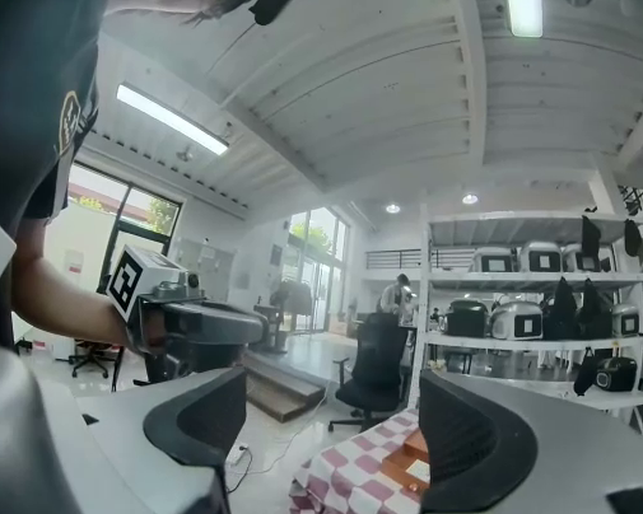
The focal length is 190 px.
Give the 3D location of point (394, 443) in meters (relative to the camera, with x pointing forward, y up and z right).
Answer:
(0.499, -0.696, 0.262)

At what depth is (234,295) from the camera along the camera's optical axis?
3353 millimetres

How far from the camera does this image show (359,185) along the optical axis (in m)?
2.40

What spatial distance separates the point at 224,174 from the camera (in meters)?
2.72

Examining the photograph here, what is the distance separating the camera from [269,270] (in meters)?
4.17

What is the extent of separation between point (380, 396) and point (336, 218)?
6.03 metres

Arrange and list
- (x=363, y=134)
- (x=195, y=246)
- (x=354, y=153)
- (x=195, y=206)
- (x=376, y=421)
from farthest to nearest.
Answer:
(x=195, y=206), (x=195, y=246), (x=354, y=153), (x=363, y=134), (x=376, y=421)

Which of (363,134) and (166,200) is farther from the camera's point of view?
(166,200)

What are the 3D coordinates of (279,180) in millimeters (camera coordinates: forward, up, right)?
(2796, 1155, -633)

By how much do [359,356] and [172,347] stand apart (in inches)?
73.61

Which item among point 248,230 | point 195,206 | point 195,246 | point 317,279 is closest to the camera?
point 195,246

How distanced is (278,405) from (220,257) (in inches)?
90.37

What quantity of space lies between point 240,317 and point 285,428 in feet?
6.27

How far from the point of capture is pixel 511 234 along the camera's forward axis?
3.792 ft

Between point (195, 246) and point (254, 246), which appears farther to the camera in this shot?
point (254, 246)

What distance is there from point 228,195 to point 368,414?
3.80m

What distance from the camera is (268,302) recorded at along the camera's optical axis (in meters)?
4.05

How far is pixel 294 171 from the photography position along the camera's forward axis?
226.7 centimetres

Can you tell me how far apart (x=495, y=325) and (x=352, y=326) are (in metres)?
4.98

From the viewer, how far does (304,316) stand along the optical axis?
4783 millimetres

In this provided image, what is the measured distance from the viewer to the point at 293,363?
2.74 metres

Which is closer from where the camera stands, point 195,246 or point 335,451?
point 335,451

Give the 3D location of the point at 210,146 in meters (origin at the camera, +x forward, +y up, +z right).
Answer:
(1.677, 1.106, -1.106)
